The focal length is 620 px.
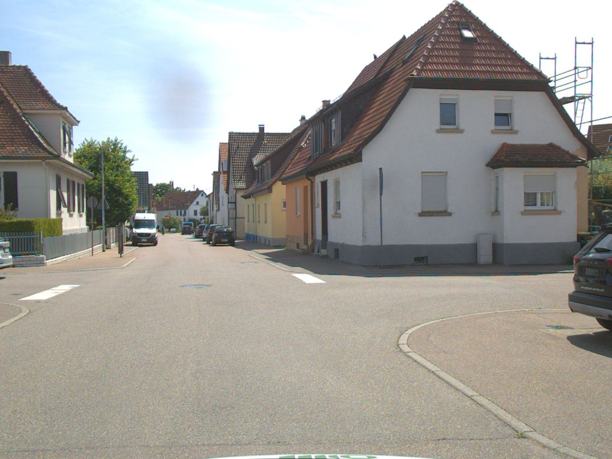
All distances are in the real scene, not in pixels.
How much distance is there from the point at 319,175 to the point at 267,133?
41992mm

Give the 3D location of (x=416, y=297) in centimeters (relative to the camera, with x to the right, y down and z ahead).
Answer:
(234, 137, 1311)

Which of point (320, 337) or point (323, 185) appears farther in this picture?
point (323, 185)

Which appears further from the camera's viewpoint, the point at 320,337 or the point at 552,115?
the point at 552,115

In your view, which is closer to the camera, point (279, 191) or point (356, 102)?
point (356, 102)

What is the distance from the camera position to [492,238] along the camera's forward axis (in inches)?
871

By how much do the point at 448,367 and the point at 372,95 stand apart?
814 inches

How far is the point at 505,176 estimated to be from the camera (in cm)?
2172

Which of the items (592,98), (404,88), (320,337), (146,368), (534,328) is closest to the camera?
(146,368)

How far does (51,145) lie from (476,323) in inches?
1072

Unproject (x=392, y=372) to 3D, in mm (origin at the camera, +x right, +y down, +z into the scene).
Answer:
(939, 1479, 6727)

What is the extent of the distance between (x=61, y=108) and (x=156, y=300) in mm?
22389

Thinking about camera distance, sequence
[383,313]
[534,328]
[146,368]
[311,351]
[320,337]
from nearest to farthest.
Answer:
[146,368] → [311,351] → [320,337] → [534,328] → [383,313]

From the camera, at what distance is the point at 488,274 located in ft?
61.6

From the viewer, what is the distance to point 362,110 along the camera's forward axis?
26113 millimetres

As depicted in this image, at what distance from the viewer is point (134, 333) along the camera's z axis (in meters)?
8.67

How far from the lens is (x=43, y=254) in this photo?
941 inches

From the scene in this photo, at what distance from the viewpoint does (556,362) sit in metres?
7.13

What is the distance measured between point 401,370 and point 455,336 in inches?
88.2

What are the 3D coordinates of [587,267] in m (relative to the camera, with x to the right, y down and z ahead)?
(3.97, 0.52, 8.79)

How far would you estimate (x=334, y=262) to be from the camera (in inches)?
919

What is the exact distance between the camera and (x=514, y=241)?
21.8 meters

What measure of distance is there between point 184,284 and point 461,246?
10.9 metres
